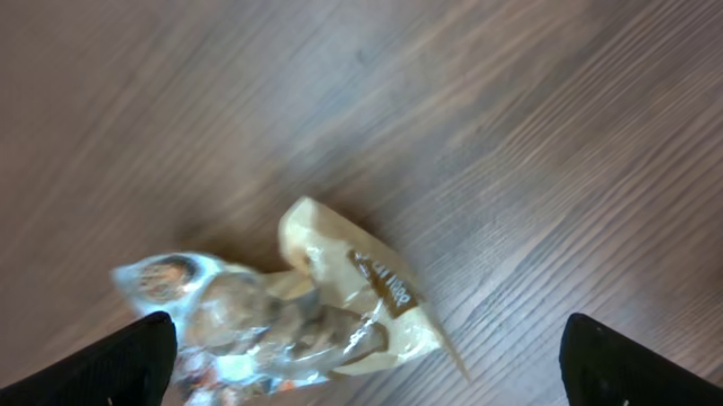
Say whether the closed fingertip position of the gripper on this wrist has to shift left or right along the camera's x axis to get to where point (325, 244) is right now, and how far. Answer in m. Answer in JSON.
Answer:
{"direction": "left", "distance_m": 0.022}

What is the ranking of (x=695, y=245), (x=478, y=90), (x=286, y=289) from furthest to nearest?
1. (x=695, y=245)
2. (x=478, y=90)
3. (x=286, y=289)

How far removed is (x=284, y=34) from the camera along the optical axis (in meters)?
0.245

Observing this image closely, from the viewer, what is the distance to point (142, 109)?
251mm

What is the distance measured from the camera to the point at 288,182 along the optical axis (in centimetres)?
26.1

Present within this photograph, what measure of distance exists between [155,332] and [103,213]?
0.766 feet

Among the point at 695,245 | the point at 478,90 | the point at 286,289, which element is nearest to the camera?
the point at 286,289

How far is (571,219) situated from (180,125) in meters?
0.290

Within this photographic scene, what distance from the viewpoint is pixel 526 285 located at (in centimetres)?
27.8

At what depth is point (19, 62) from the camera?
244 mm

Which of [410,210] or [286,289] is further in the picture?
[410,210]

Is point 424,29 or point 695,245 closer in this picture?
point 424,29

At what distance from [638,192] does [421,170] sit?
0.536ft

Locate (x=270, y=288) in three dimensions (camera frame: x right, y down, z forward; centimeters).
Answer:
(-5.7, 5.2, 22.7)

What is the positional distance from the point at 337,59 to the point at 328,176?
3.16 inches

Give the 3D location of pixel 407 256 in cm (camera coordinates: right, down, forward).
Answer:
(3.3, 3.9, 27.2)

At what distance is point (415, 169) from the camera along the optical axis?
0.860 feet

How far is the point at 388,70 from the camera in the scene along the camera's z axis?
0.822ft

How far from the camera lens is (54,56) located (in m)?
0.244

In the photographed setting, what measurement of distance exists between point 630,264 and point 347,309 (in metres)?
0.222

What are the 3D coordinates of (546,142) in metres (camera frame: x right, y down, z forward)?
(0.131, -0.044, 0.262)

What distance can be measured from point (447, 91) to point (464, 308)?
161 mm

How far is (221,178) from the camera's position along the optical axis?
0.260m

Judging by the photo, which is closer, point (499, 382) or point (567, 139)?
point (567, 139)

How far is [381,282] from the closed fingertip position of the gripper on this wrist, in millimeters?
130

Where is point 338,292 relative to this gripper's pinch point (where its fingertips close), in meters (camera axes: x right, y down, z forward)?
(-0.014, 0.021, 0.132)

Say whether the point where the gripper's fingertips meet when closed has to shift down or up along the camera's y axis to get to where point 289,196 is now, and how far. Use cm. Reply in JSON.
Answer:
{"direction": "up", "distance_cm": 3.9}
